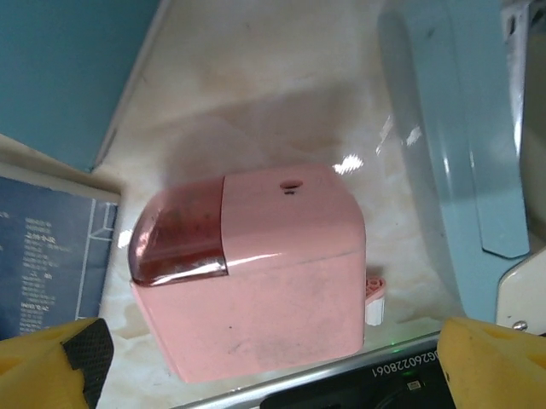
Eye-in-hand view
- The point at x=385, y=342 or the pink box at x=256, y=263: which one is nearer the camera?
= pink box at x=256, y=263
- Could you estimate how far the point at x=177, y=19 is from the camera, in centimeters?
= 11.9
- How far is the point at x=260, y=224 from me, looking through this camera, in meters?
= 0.104
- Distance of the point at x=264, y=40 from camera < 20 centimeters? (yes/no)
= yes
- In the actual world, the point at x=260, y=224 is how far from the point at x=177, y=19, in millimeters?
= 80
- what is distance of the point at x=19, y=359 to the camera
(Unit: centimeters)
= 6.9
